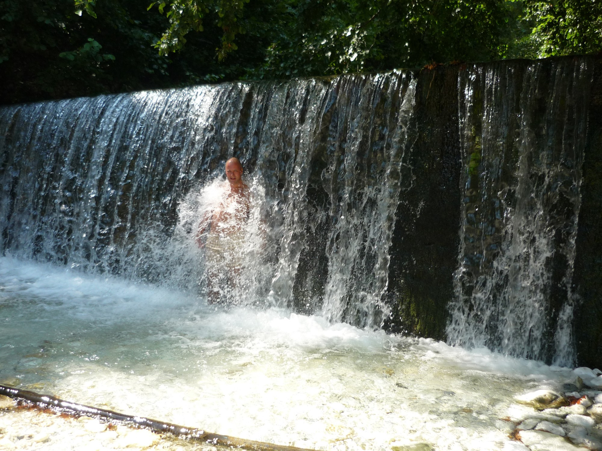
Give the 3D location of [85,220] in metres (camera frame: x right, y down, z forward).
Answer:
(-3.02, -0.07, 6.79)

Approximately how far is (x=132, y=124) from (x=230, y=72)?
6.59 m

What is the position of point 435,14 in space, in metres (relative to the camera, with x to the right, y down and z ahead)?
(2.07, -3.24, 7.43)

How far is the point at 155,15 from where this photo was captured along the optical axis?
12.9 m

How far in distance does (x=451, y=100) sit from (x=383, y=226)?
1289 mm

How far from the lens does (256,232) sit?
5250 millimetres

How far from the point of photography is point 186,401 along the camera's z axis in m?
2.81

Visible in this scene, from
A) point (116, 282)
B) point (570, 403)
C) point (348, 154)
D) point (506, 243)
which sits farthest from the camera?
point (116, 282)

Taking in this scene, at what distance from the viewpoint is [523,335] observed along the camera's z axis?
3912mm

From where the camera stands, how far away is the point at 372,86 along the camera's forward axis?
475cm

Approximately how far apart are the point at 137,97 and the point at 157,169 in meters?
1.36

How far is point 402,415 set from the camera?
2.72 metres

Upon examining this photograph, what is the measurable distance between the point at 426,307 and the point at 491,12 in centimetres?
637

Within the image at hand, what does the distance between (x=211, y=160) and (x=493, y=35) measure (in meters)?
6.09

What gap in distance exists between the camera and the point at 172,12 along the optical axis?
5.92 meters

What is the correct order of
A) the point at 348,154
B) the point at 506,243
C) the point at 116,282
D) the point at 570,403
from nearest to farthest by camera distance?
1. the point at 570,403
2. the point at 506,243
3. the point at 348,154
4. the point at 116,282

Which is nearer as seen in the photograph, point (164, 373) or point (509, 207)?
point (164, 373)

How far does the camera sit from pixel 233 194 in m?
5.32

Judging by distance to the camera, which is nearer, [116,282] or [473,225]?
[473,225]

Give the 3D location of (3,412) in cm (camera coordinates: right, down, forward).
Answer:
(-155, 98, 252)

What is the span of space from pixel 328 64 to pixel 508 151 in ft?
18.7

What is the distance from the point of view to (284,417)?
2.67 meters

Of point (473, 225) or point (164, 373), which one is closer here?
point (164, 373)
